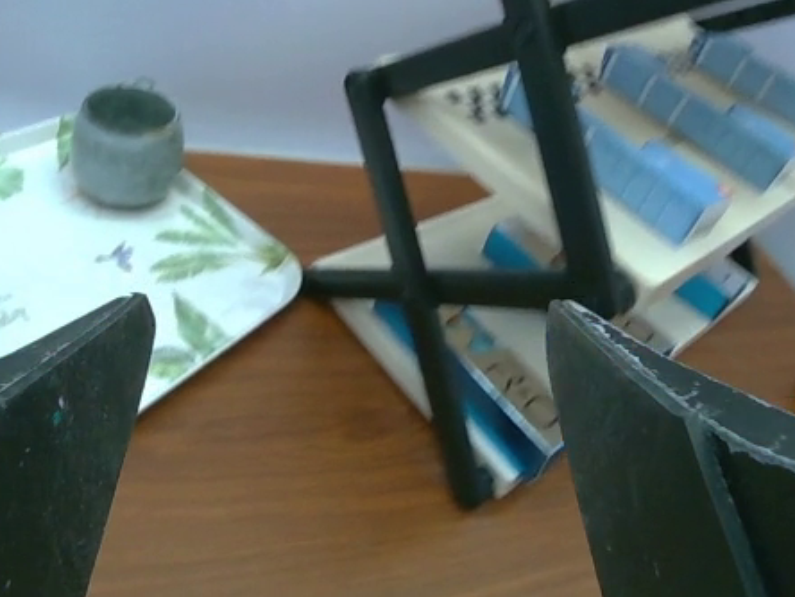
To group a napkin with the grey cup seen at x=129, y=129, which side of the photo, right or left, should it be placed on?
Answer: Left.
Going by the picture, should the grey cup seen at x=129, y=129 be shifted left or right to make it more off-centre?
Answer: Left.
